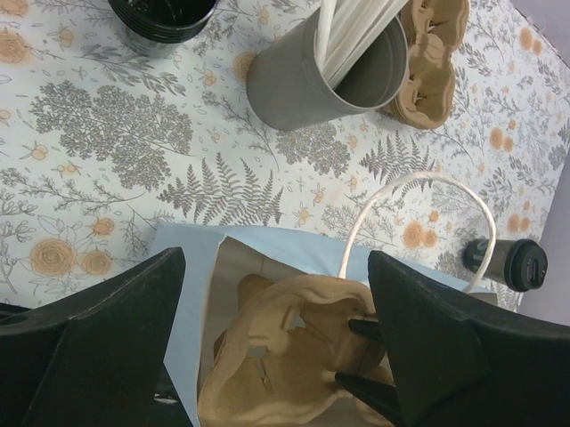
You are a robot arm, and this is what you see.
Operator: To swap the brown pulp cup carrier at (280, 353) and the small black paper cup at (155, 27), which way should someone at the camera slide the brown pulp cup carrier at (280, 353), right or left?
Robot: left
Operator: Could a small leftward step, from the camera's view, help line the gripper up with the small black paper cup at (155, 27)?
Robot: yes
